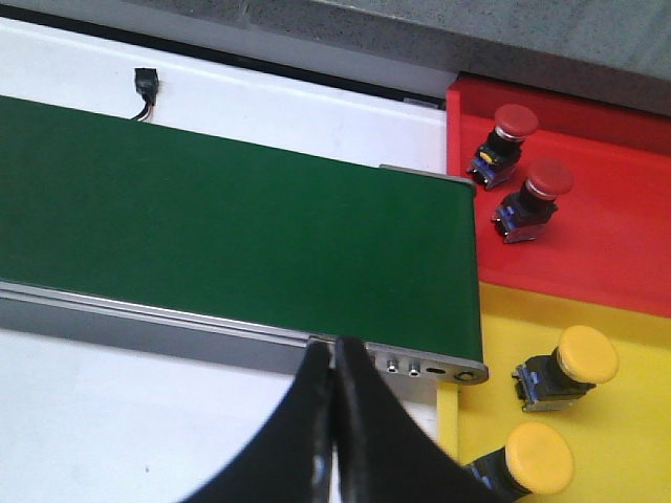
Cropping away the half of the image with the red button seen at column 516, row 119, which half would be kept, right or left?
Answer:
left
If the camera may only move in a straight line, which of the yellow button seen at column 539, row 458 or the red button seen at column 516, row 119 is the shorter trip to bump?
Answer:
the yellow button
Were the yellow button seen at column 539, row 458 moved across to the gripper's other side, would it appear right of the gripper in the image?
Answer:
no
Were the yellow button seen at column 539, row 458 dragged directly toward the gripper, would it drift right or left in this view?
Answer:
left
